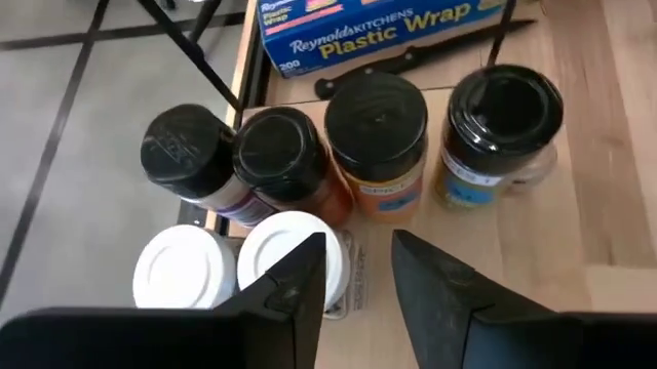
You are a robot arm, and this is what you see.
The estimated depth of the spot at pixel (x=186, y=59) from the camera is 149.1 cm.
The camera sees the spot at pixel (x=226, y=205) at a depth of 18.6 cm.
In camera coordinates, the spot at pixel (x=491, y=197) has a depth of 18.2 cm.
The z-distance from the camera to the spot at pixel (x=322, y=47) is 31.8 cm.
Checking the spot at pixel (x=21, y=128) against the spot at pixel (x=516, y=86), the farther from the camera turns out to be the spot at pixel (x=21, y=128).
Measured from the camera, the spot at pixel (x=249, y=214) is 20.9 cm away.
